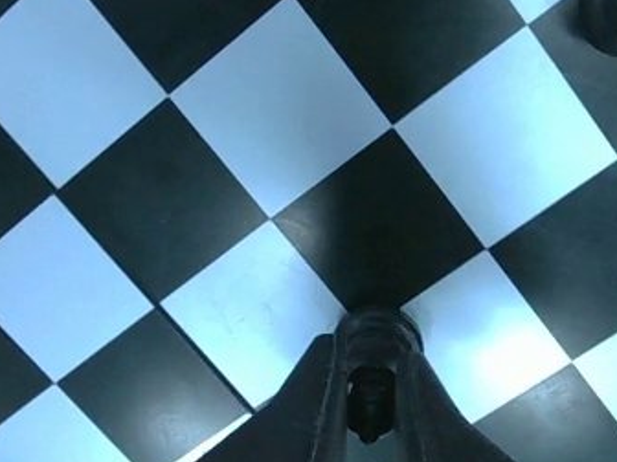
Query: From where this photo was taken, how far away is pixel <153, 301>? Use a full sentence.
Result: The picture puts pixel <153, 301> at a depth of 17.4 cm.
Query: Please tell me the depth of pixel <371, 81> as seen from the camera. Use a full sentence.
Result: In this image, the depth of pixel <371, 81> is roughly 15.3 cm.
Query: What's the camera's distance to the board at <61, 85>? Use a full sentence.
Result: The depth of the board at <61, 85> is 16.3 cm.
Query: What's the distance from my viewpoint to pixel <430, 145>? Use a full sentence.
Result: The scene depth at pixel <430, 145> is 15.5 cm.
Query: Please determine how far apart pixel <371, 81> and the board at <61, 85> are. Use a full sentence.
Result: The distance of pixel <371, 81> from the board at <61, 85> is about 6.2 cm.
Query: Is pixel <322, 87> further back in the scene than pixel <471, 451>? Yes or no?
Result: Yes
